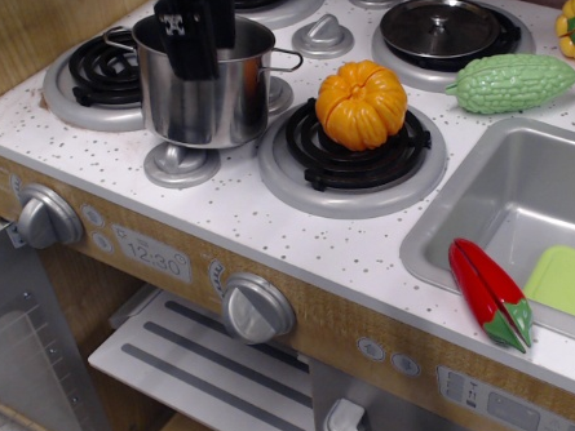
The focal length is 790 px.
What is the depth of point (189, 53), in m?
0.47
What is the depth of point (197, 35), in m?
0.45
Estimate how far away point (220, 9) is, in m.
0.51
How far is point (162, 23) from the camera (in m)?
0.45
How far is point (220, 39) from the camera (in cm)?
52.3
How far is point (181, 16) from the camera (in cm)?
43.5
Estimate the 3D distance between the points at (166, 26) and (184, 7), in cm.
1.7
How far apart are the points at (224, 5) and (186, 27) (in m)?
0.08
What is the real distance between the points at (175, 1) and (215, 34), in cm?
8.9
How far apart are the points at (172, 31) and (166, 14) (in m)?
0.01
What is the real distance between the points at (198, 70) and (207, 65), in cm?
1.1
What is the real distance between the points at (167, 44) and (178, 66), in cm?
1.8
